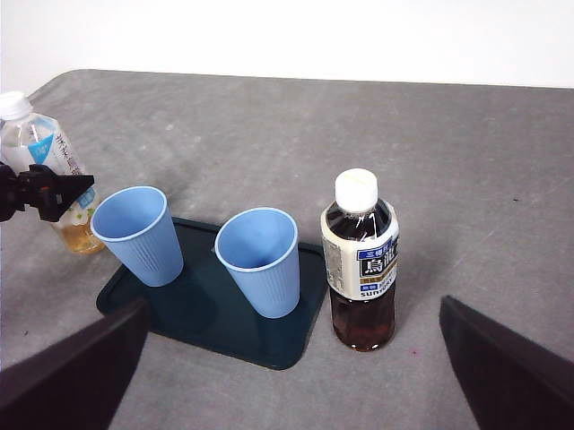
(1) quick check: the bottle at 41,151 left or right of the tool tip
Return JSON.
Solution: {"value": "left"}
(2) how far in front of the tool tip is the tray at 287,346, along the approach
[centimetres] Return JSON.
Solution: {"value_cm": 24.3}
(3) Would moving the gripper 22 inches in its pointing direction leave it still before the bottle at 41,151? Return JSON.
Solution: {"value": false}
